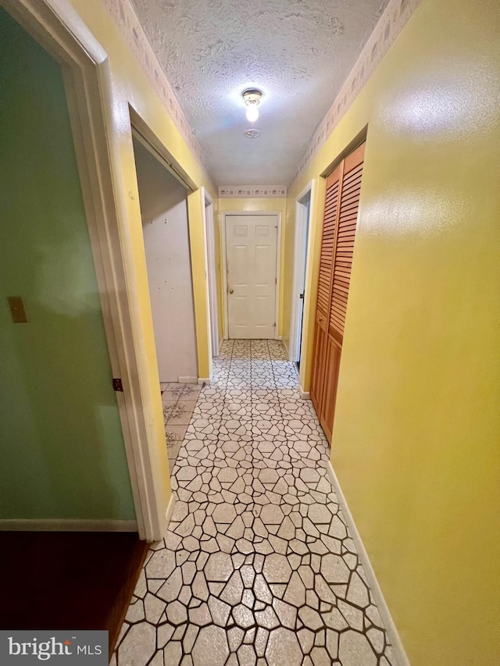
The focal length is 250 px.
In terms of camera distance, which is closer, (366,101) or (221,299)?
(366,101)

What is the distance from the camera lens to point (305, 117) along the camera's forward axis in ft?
5.66

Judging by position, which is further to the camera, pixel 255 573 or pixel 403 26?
pixel 255 573

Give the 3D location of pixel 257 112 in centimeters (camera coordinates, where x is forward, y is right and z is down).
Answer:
(154, 5, -138)

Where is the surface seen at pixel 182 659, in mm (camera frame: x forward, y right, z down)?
(888, -244, 1180)

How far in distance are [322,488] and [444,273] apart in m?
1.43

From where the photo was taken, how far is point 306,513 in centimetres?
140

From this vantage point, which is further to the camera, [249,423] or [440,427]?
[249,423]

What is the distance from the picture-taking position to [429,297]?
76 cm

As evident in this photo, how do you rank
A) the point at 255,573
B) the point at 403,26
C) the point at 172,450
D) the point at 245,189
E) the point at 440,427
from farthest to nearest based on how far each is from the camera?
the point at 245,189
the point at 172,450
the point at 255,573
the point at 403,26
the point at 440,427

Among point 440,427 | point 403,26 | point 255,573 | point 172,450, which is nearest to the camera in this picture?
point 440,427

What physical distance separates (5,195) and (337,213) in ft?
5.54

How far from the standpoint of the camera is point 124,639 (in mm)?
931

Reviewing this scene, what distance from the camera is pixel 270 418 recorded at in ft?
7.19

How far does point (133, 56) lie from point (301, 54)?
0.76 meters

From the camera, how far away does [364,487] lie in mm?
1163

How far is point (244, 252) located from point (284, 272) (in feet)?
2.17

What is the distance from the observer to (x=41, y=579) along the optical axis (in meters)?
1.09

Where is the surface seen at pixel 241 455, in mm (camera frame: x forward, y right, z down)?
(1786, -65, 891)

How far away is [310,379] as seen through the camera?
2436mm

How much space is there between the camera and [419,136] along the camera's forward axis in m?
0.79

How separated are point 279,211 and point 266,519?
3.48 m

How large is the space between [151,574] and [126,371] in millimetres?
957
